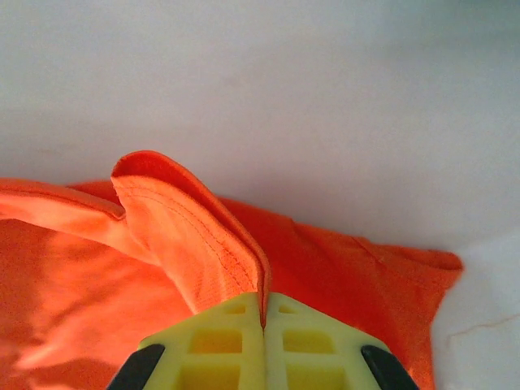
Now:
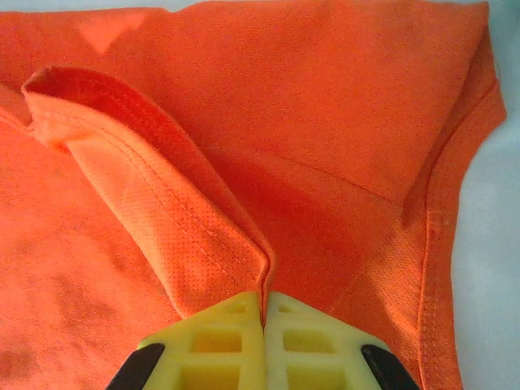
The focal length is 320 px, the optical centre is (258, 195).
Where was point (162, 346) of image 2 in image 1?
on the gripper
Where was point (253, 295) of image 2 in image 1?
on the gripper
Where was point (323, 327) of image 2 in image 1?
on the gripper
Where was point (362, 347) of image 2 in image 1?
on the gripper
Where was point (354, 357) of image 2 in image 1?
on the gripper
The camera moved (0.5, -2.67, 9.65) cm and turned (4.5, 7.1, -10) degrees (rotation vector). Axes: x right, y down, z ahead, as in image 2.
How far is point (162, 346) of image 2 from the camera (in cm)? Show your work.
Match in image 1: it moves with the camera, so can't triangulate
Depth by eye: about 6.3 cm
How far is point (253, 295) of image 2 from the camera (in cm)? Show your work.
Match in image 1: it moves with the camera, so can't triangulate
Depth by eye: about 8.8 cm
